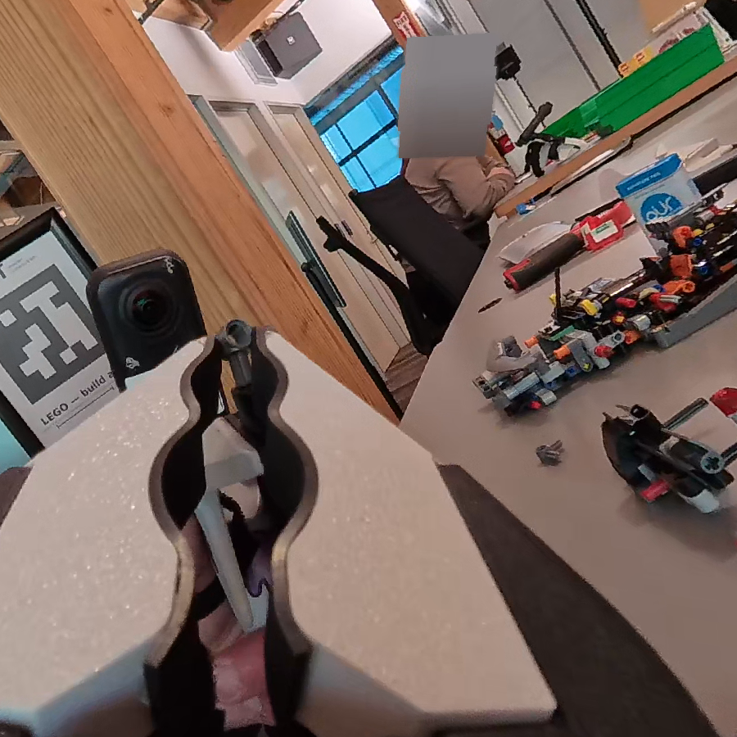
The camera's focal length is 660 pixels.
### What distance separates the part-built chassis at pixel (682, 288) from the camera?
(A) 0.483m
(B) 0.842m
(A) 0.483m

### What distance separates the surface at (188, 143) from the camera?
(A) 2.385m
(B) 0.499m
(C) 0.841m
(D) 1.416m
(C) 0.841m

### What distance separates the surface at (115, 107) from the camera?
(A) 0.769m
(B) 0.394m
(A) 0.769m

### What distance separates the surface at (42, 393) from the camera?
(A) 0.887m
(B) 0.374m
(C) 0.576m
(A) 0.887m

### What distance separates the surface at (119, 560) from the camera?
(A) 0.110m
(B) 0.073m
(B) 0.073m

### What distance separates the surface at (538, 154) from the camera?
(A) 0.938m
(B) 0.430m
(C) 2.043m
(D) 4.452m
(C) 2.043m

